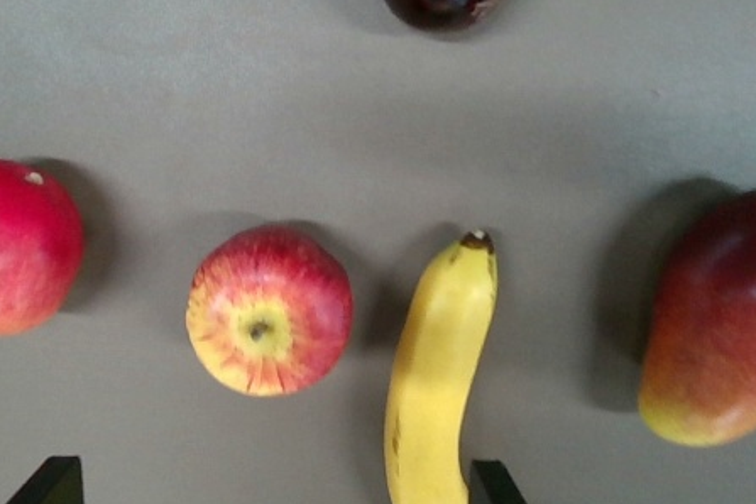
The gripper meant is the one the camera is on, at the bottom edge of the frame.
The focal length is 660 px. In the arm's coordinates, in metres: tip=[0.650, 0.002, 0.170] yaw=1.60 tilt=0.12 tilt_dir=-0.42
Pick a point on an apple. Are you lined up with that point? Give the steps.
Apple: at (269, 310)
Going straight down, the gripper lands at: (305, 346)
Error right in the picture ≈ -0.015 m
Error up in the picture ≈ 0.015 m
Picture right, in the arm's axes = (cos(yaw), sin(yaw)) = (cos(1.60), sin(1.60)) = (-0.029, 1.000)
Picture up, in the arm's axes = (-sin(yaw), cos(yaw)) = (-1.000, -0.029)
Move = error right * picture right + error up * picture up = -0.015 * (-0.029, 1.000) + 0.015 * (-1.000, -0.029) = (-0.015, -0.015) m
Goal = tip + move = (0.650, 0.002) + (-0.015, -0.015) = (0.635, -0.013) m
Distance to move = sqrt((-0.015)^2 + (-0.015)^2) = 0.021 m
Lined up (within 0.02 m)? 0.021 >= 0.02, so no
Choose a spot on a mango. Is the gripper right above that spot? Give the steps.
Mango: at (739, 315)
Going straight down, the gripper lands at: (305, 346)
Error right in the picture ≈ 0.176 m
Error up in the picture ≈ 0.012 m
Picture right, in the arm's axes = (cos(yaw), sin(yaw)) = (cos(1.60), sin(1.60)) = (-0.029, 1.000)
Picture up, in the arm's axes = (-sin(yaw), cos(yaw)) = (-1.000, -0.029)
Move = error right * picture right + error up * picture up = 0.176 * (-0.029, 1.000) + 0.012 * (-1.000, -0.029) = (-0.017, 0.176) m
Goal = tip + move = (0.650, 0.002) + (-0.017, 0.176) = (0.633, 0.178) m
Distance to move = sqrt((-0.017)^2 + 0.176^2) = 0.177 m
Lined up (within 0.02 m)? 0.177 >= 0.02, so no
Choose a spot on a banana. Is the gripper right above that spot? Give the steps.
Banana: at (438, 406)
Going straight down, the gripper lands at: (305, 346)
Error right in the picture ≈ 0.059 m
Error up in the picture ≈ -0.040 m
Picture right, in the arm's axes = (cos(yaw), sin(yaw)) = (cos(1.60), sin(1.60)) = (-0.029, 1.000)
Picture up, in the arm's axes = (-sin(yaw), cos(yaw)) = (-1.000, -0.029)
Move = error right * picture right + error up * picture up = 0.059 * (-0.029, 1.000) + (-0.040) * (-1.000, -0.029) = (0.038, 0.060) m
Goal = tip + move = (0.650, 0.002) + (0.038, 0.060) = (0.688, 0.062) m
Distance to move = sqrt(0.038^2 + 0.060^2) = 0.071 m
Lined up (within 0.02 m)? 0.071 >= 0.02, so no
